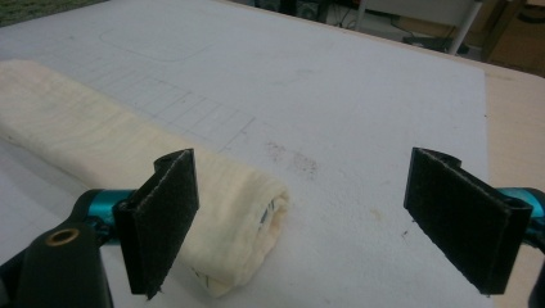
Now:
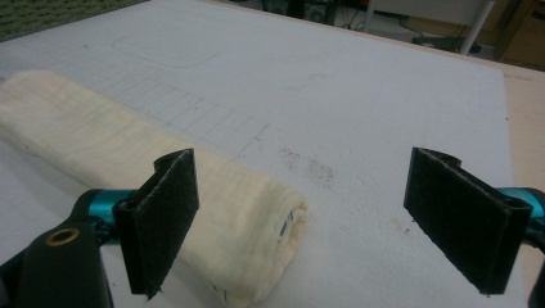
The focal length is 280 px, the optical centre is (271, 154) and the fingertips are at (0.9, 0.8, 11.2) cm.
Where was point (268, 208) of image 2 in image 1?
[250, 197]
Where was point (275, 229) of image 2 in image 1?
[256, 216]
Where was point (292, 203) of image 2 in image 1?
[273, 192]
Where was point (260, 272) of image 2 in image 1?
[240, 257]
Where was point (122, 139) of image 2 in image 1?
[108, 130]
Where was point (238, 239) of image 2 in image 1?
[221, 227]
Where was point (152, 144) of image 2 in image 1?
[138, 135]
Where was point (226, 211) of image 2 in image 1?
[210, 200]
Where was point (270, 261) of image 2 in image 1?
[250, 246]
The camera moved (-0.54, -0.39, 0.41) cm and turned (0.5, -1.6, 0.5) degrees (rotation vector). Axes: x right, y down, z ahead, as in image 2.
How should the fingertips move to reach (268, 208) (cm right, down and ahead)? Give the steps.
Same point in image 1: (250, 197)
Lens distortion: small, but the parallax is too slight for a reliable depth
Estimated depth ~ 16.1 cm
Right of the camera = (x - centre x) * depth / focal length = (268 - 271) * 16.1 / 280 = -0.2 cm
Down from the camera = (y - centre y) * depth / focal length = (208 - 154) * 16.1 / 280 = 3.1 cm
Offset = (right, down, depth) - fingertips = (-0.2, 3.1, 16.1) - (0.9, 0.8, 11.2) = (-1.1, 2.3, 4.9) cm
Between the fingers? no
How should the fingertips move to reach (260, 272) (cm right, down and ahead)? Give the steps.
Same point in image 1: (240, 257)
Lens distortion: small
With the camera's turn undone = (240, 257) rotated by (-0.5, 1.6, -0.5) degrees = (249, 260)
Parallax in y = 260 - 272 = -12 px
Pixels from centre = 260 - 154 = 106 px
Depth = (focal length * move down - pixels from centre * move ahead) / parallax = (280 * (-0.39) - 106 * 0.41) / (-12) = (-109.2 - 43.46) / (-12) = -152.66 / (-12) = 12.7 cm
Right of the camera = (x - centre x) * depth / focal length = (260 - 271) * 12.7 / 280 = -0.5 cm
Down from the camera = (y - centre y) * depth / focal length = (272 - 154) * 12.7 / 280 = 5.4 cm
Offset = (right, down, depth) - fingertips = (-0.5, 5.4, 12.7) - (0.9, 0.8, 11.2) = (-1.4, 4.6, 1.5) cm
Between the fingers? no
